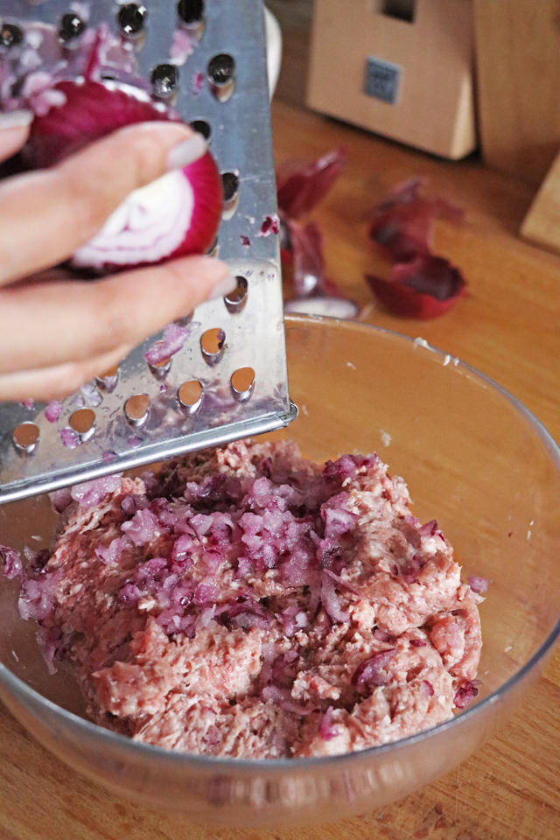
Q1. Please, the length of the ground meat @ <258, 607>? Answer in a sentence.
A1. The real-world length of the ground meat @ <258, 607> comes to approximately 15.7 cm.

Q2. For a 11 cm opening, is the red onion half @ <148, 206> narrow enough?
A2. yes

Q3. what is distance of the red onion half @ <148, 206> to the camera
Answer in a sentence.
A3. Looking through the camera, the red onion half @ <148, 206> is about 39.6 cm away.

